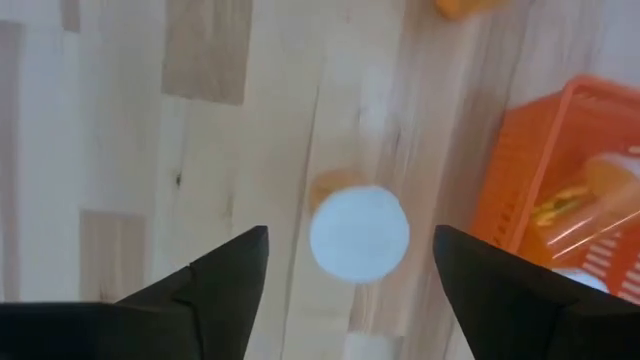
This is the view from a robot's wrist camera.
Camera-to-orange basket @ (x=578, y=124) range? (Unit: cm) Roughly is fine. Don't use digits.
twenty centimetres

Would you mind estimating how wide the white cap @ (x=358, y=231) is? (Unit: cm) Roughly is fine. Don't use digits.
five centimetres

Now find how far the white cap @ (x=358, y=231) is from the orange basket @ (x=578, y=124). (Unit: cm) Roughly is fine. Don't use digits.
seventeen centimetres

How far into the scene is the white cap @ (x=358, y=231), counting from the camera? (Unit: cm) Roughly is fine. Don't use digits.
fourteen centimetres

